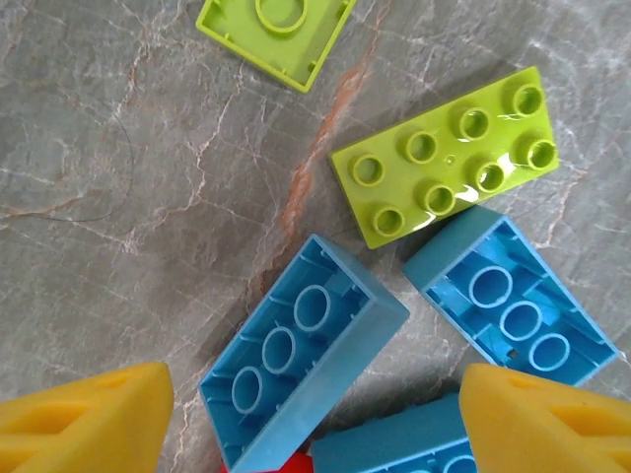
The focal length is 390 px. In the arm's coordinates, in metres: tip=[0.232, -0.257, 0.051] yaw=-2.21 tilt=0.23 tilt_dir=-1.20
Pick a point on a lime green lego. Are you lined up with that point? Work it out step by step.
Lime green lego: pixel (469, 150)
Where the gripper would land: (313, 367)
Gap right in the picture ~ 0.050 m
Gap up in the picture ~ 0.052 m
Picture right, in the arm's axes = (cos(yaw), sin(yaw)) = (cos(-2.21), sin(-2.21)) = (-0.597, -0.803)
Picture up, in the arm's axes = (-sin(yaw), cos(yaw)) = (0.803, -0.597)
Move = gap right * picture right + gap up * picture up = 0.050 * (-0.597, -0.803) + 0.052 * (0.803, -0.597) = (0.012, -0.071) m
Goal = tip + move = (0.232, -0.257) + (0.012, -0.071) = (0.244, -0.328) m
Distance to move = sqrt(0.012**2 + (-0.071)**2) = 0.072 m
Lined up (within 0.02 m)? 0.072 >= 0.02, so no
